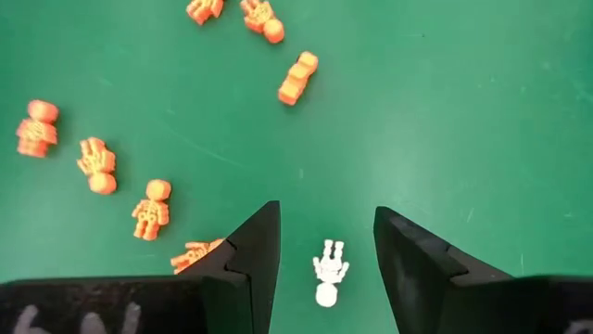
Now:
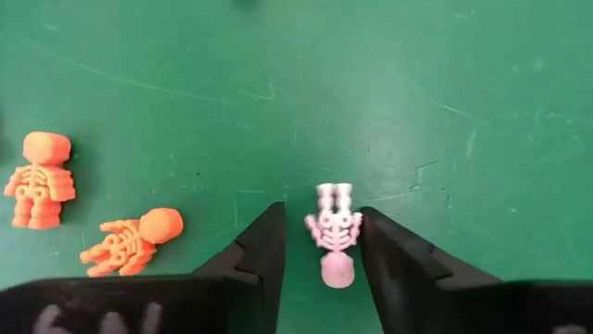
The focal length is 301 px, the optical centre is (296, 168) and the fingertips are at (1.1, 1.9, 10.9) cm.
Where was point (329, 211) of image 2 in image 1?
[328, 258]
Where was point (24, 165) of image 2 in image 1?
[145, 199]
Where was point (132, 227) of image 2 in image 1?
[204, 248]
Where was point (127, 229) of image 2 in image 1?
[201, 249]
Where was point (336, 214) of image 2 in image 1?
[332, 260]
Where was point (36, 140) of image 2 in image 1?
[156, 187]
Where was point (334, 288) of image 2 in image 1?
[323, 306]
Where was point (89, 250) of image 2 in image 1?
[176, 258]
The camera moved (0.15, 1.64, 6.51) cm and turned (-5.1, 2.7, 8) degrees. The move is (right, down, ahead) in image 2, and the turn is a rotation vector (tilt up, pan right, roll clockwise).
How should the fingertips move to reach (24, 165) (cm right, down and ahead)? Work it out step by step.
In image 1: (145, 199)
Lens distortion: small
Without the rotation = (145, 199) rotated by (5.1, -2.7, -8) degrees = (132, 195)
Shift in x = 132 - 24 = 108 px
Pixels from centre = 132 - 296 = -164 px
Depth = (focal length · move right - pixels from centre · move ahead) / shift = (301 · 0.15 - (-164) · 6.51) / 108 = (45.15 - (-1067.64)) / 108 = 1112.79 / 108 = 10.3 cm
Right of the camera ≈ -9.5 cm
Down from the camera ≈ -0.1 cm
Offset = (right, down, depth) - fingertips = (-9.5, -0.1, 10.3) - (1.1, 1.9, 10.9) = (-10.6, -2.0, -0.6) cm
Between the fingers? no
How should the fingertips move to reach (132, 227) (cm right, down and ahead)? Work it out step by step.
In image 1: (204, 248)
Lens distortion: small
Without the rotation = (204, 248) rotated by (5.1, -2.7, -8) degrees = (201, 234)
Shift in x = 201 - 132 = 69 px
Pixels from centre = 201 - 296 = -95 px
Depth = (focal length · move right - pixels from centre · move ahead) / shift = (301 · 0.15 - (-95) · 6.51) / 69 = (45.15 - (-618.45)) / 69 = 663.6 / 69 = 9.6 cm
Right of the camera = (x - centre x) · depth / focal length = (132 - 296) · 9.6 / 301 = -5.2 cm
Down from the camera = (y - centre y) · depth / focal length = (227 - 168) · 9.6 / 301 = 1.9 cm
Offset = (right, down, depth) - fingertips = (-5.2, 1.9, 9.6) - (1.1, 1.9, 10.9) = (-6.3, 0.0, -1.3) cm
Between the fingers? no
